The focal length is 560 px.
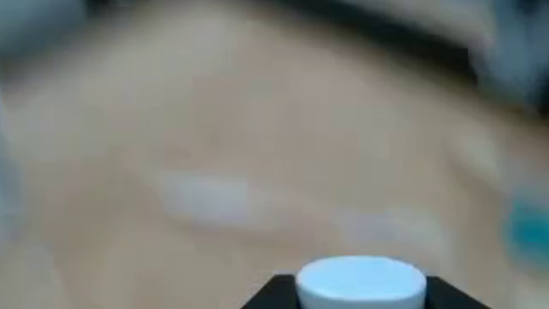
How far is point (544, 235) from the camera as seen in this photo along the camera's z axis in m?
0.363

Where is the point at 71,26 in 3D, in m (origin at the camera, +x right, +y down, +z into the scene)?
(-0.168, -0.106, 0.485)

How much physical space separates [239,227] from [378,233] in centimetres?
8.8

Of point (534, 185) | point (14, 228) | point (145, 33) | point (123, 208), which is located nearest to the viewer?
point (14, 228)

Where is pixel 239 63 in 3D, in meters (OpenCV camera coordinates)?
(-0.029, -0.077, 0.487)

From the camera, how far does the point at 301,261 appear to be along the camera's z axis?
322mm

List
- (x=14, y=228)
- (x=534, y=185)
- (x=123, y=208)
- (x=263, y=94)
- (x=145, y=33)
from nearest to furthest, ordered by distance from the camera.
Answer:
(x=14, y=228) < (x=123, y=208) < (x=534, y=185) < (x=263, y=94) < (x=145, y=33)

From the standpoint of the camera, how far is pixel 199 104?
0.433 metres

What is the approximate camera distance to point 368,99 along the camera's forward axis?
46.8 cm

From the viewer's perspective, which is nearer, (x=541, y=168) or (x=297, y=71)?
(x=541, y=168)

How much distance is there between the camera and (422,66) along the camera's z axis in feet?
1.685

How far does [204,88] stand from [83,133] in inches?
4.04

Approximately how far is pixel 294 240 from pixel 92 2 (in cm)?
31.0

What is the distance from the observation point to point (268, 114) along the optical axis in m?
0.433

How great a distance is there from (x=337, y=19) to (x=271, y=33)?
0.222 feet

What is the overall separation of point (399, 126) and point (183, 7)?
0.245m

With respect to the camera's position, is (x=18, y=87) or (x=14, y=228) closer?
(x=14, y=228)

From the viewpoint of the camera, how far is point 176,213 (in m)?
0.342

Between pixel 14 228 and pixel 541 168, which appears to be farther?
pixel 541 168

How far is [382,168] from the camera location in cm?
39.8

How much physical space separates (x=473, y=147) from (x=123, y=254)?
0.904ft

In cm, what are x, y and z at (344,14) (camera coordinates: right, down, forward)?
(7.0, -13.7, 55.9)

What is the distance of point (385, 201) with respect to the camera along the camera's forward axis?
372 millimetres
